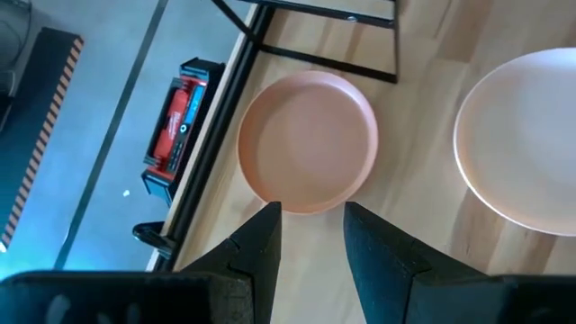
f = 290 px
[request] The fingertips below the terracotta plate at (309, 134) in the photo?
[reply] Yes.
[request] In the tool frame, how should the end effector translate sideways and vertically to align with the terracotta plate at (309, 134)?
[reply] Move the gripper 1.4 centimetres right and 4.0 centimetres down.
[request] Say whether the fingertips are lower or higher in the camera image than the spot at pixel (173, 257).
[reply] The fingertips are higher in the camera image.
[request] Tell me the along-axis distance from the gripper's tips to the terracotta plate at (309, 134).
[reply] About 28.5 centimetres along the axis.
